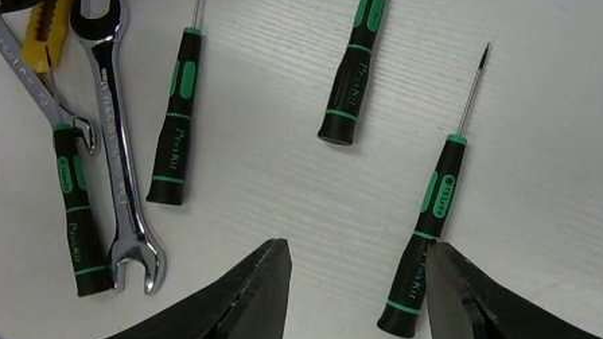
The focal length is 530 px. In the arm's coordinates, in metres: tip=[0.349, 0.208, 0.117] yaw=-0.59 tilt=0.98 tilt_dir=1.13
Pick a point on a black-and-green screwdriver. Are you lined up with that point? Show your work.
Black-and-green screwdriver: at (405, 297)
Going straight down, the gripper lands at: (406, 246)
Offset right in the picture ≈ 0.000 m
Offset up in the picture ≈ -0.023 m
Picture right, in the arm's axes = (cos(yaw), sin(yaw)) = (cos(-0.59), sin(-0.59)) = (0.831, -0.556)
Picture up, in the arm's axes = (-sin(yaw), cos(yaw)) = (0.556, 0.831)
Move = offset right × picture right + offset up × picture up = 0.000 × (0.831, -0.556) + (-0.023) × (0.556, 0.831) = (-0.013, -0.019) m
New position = tip + move = (0.349, 0.208) + (-0.013, -0.019) = (0.336, 0.189) m
Distance to move = √((-0.013)² + (-0.019)²) = 0.023 m
Lined up (within 0.02 m)? 0.023 ≥ 0.02, so no
